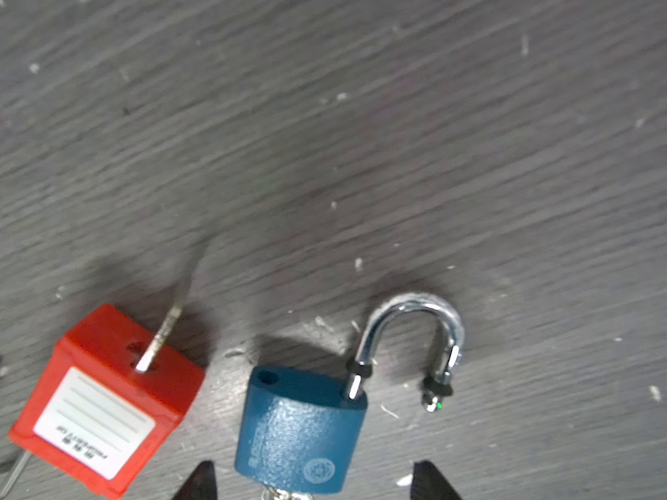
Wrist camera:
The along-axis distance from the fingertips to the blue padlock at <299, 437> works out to 0.4 inches.
